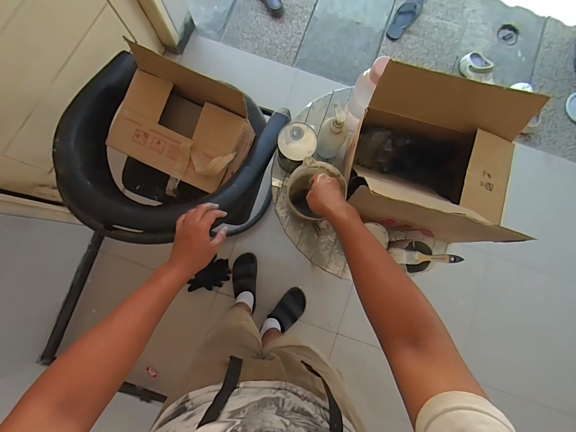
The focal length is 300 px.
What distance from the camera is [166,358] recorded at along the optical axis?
4.550 feet

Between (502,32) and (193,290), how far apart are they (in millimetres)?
2201

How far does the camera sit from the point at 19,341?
1.189 meters

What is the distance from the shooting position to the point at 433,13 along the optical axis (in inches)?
67.35

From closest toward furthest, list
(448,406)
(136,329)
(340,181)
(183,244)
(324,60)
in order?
(448,406), (136,329), (183,244), (340,181), (324,60)

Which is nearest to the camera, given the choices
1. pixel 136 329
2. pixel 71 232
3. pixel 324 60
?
pixel 136 329

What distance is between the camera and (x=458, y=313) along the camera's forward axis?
4.902 feet

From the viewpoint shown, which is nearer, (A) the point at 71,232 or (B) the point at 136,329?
(B) the point at 136,329

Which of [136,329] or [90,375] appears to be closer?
[90,375]

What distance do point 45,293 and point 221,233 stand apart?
3.666 feet

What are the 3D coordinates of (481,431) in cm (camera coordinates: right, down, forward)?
(16.2, 18.0, 25.3)

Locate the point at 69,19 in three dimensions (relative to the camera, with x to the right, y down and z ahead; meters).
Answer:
(-0.775, -0.695, 1.071)

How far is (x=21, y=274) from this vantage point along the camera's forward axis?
1.143 meters

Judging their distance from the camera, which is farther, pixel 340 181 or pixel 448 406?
pixel 340 181

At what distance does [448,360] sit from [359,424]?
30.4 centimetres

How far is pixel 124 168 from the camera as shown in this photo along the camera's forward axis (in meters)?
1.079

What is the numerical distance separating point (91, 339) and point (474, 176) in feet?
2.534

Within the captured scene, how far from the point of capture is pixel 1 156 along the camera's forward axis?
1083 mm

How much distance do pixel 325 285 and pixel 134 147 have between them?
3.280 ft

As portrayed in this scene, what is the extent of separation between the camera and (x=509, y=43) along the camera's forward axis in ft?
5.626

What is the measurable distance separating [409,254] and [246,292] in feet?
2.722

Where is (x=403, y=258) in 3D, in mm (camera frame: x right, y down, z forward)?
(284, 105, 743)

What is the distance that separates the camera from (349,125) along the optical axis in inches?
34.10
